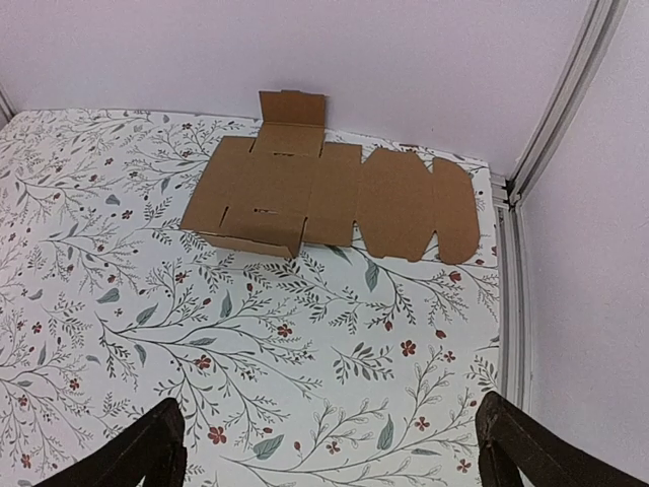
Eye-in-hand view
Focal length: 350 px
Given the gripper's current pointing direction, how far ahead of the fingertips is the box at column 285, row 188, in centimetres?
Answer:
Close to 37.4 centimetres.
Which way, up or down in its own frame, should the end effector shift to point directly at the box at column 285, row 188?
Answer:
Move down.
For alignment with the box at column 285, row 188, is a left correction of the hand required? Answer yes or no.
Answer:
yes
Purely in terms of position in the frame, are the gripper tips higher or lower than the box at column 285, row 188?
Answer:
The gripper tips are lower in the frame.
